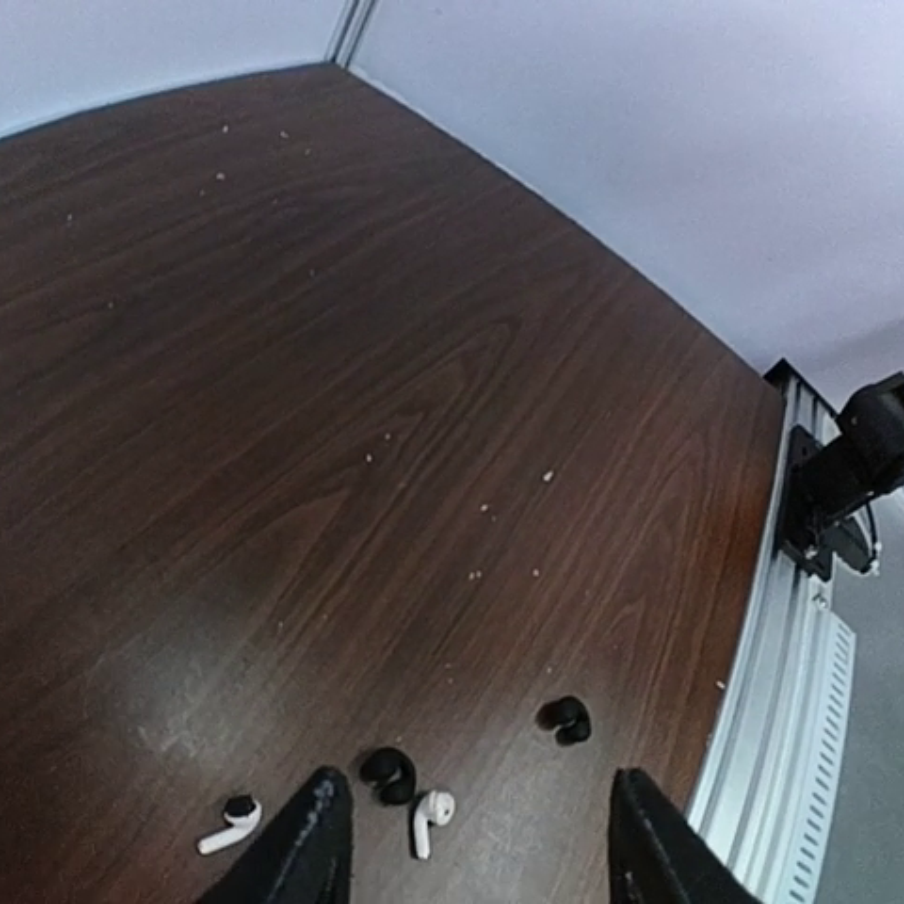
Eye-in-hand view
If the black earbud at [388, 771] were pulled directly toward the white stemmed earbud at [242, 810], would it move to the right or left in the image?
(A) right
(B) left
Answer: (B)
If a hook dragged the white stemmed earbud at [242, 810] horizontally until it reached the nearer side edge of the picture, would it move left or right?
(A) right
(B) left
Answer: (B)
